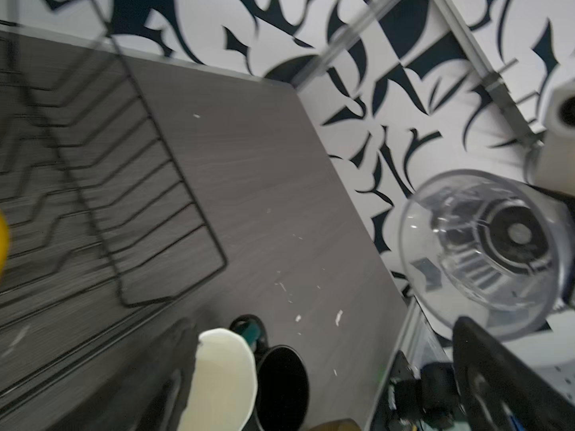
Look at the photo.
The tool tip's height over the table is 301 mm.
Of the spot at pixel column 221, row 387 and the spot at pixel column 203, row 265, the spot at pixel column 203, row 265 is lower.
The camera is 372 mm above the table.
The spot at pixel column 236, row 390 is 108 mm above the table.
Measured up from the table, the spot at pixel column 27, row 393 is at 16 mm.
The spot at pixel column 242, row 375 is 109 mm above the table.
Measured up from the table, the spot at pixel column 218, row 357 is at 90 mm.
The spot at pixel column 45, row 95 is 0 mm above the table.
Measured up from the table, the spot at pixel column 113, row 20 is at 20 mm.
